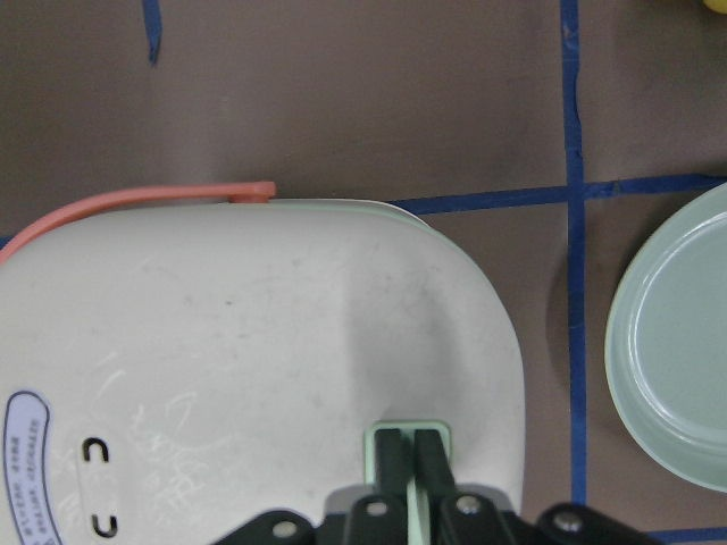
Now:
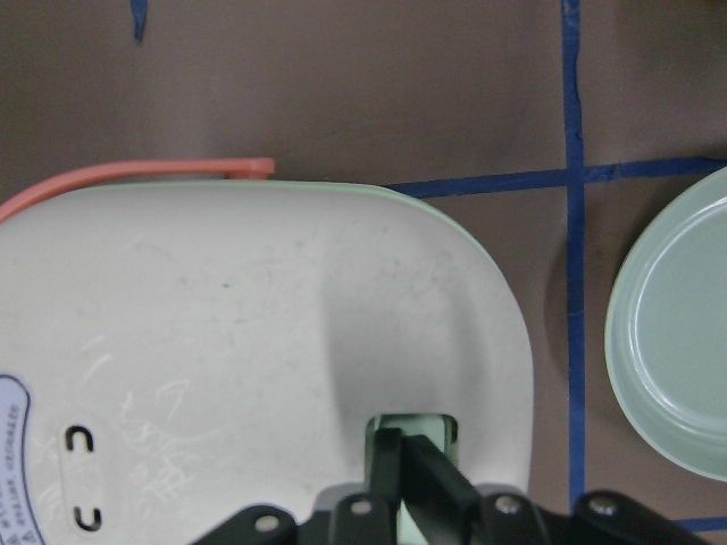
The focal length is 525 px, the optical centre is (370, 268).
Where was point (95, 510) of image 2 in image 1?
[112, 517]
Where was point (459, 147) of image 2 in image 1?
[461, 164]
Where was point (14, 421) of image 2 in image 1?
[34, 435]
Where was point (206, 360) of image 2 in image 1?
[214, 376]
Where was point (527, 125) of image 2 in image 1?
[528, 143]
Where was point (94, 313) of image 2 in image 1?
[111, 332]
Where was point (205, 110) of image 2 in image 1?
[216, 129]
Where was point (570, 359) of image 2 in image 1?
[571, 371]
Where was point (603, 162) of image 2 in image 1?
[603, 179]
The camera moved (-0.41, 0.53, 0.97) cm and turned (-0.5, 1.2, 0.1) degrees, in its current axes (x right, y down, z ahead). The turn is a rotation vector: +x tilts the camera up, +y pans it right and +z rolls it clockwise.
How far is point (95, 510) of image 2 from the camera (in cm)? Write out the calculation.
In image 1: (112, 517)
Lens distortion: small
Corrected for the turn = (112, 517) rotated by (0.5, -1.2, -0.1) degrees = (100, 514)
Disparity in x = 100 - 95 = 5 px, too small to triangulate
Depth by eye: about 15.4 cm
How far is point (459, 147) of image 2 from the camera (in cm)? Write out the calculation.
In image 1: (461, 164)
Lens distortion: small
Corrected for the turn = (461, 164) rotated by (0.5, -1.2, -0.1) degrees = (450, 159)
Disparity in y = 159 - 147 = 12 px
Pixels from centre = 159 - 268 = -109 px
Depth = (focal length * move down - pixels from centre * move ahead) / disparity = (525 * 0.53 - (-109) * 0.97) / 12 = (278.25 - (-105.73)) / 12 = 383.98 / 12 = 32.0 cm
